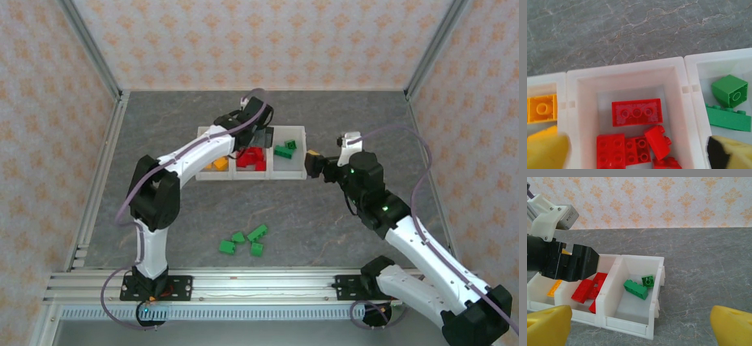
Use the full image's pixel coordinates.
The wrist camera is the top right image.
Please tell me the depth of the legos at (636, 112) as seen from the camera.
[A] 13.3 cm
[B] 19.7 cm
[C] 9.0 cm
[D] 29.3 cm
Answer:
[B]
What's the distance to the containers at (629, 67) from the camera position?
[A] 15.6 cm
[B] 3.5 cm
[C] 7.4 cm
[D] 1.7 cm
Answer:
[A]
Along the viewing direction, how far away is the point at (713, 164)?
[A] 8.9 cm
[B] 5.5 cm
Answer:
[A]
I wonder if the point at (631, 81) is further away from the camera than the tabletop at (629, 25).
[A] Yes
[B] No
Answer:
[B]
